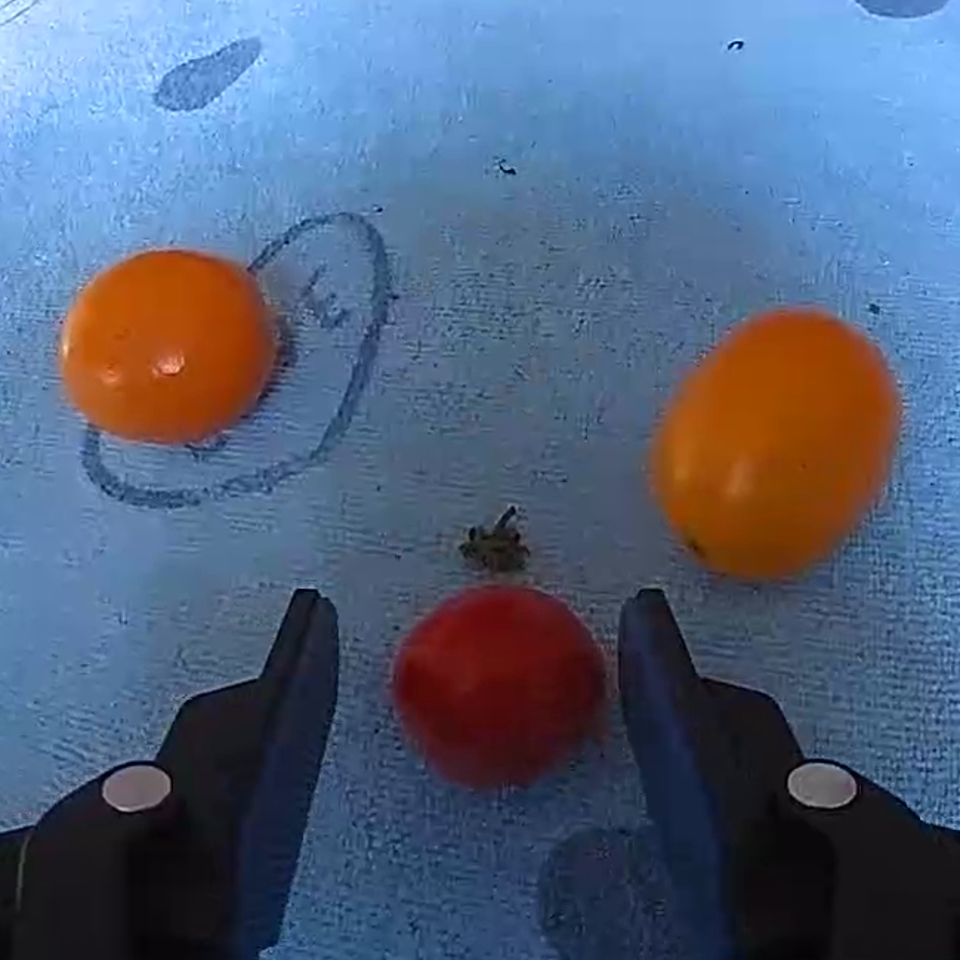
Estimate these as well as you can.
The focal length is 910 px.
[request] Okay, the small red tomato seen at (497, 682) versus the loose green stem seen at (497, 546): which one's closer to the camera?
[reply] small red tomato
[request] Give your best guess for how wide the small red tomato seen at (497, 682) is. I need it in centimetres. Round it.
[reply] 3
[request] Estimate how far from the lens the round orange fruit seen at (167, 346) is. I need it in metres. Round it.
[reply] 0.15
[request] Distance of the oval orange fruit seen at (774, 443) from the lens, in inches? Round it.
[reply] 5
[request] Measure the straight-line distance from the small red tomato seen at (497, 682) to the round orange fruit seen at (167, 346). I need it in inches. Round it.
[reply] 3
